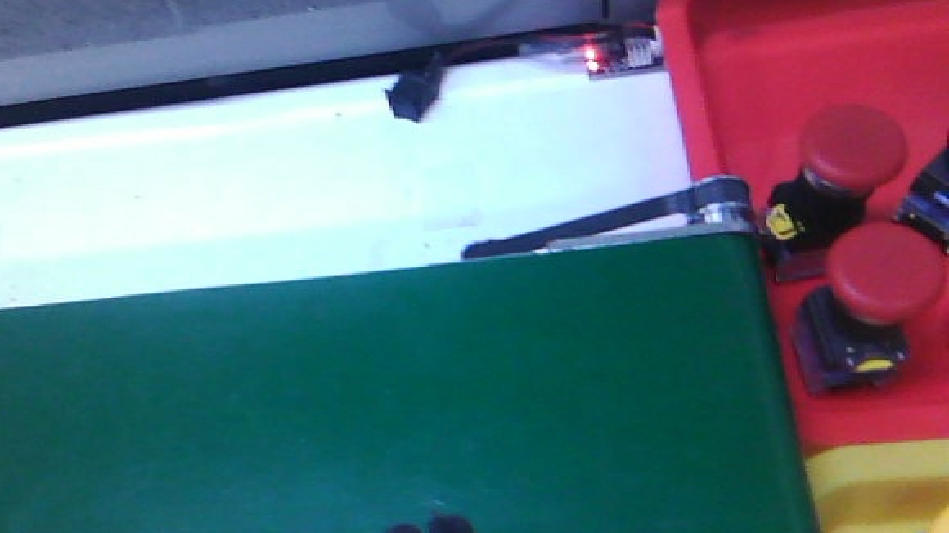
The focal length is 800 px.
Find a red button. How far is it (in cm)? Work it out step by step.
Position in the image: (886, 270)
Opposite edges: (864, 225), (909, 315)
Apparent span = sqrt((909 - 864)**2 + (315 - 225)**2) = 101 px
True span ~ 3.6 cm
Distance = focal length * true span / apparent span = 800 * 3.6 / 101 = 28.5 cm
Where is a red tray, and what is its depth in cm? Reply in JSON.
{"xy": [758, 61], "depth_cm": 42.2}
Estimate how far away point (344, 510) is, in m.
0.291
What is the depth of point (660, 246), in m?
0.308
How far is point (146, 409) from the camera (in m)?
0.323
